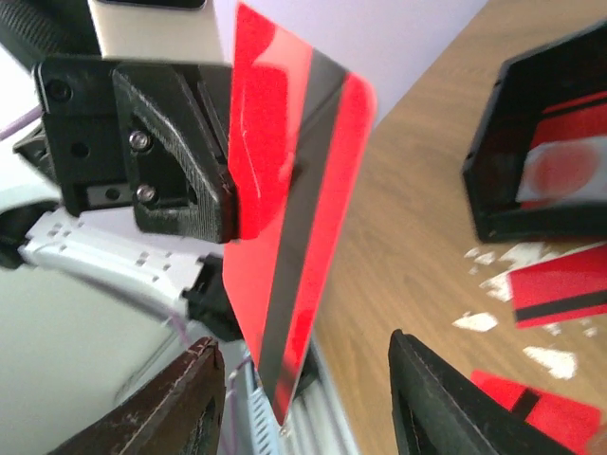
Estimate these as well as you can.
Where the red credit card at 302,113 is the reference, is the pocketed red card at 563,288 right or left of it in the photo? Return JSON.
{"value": "right"}
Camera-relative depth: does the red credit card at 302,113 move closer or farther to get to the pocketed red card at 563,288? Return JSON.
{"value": "farther"}
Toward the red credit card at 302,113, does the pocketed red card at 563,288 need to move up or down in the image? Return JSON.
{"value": "up"}
